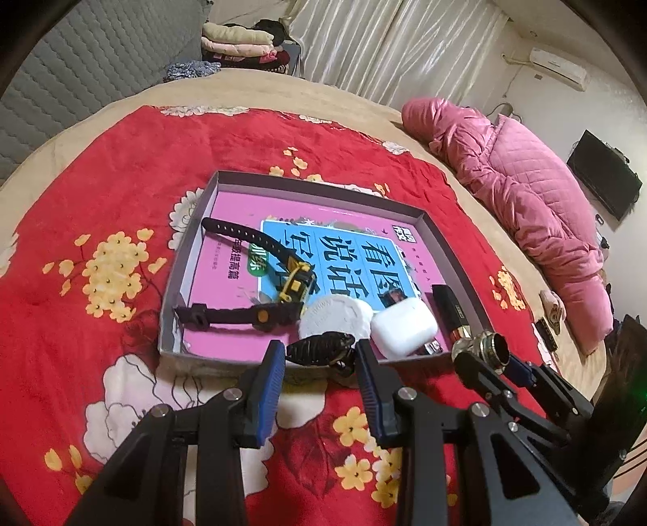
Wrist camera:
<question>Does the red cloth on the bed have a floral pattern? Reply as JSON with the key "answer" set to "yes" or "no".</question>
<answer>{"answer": "yes"}</answer>
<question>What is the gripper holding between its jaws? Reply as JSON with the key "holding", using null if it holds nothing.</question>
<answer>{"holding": null}</answer>
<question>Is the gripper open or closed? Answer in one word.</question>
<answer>open</answer>
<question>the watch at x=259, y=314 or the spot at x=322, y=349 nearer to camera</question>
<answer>Looks like the spot at x=322, y=349.</answer>
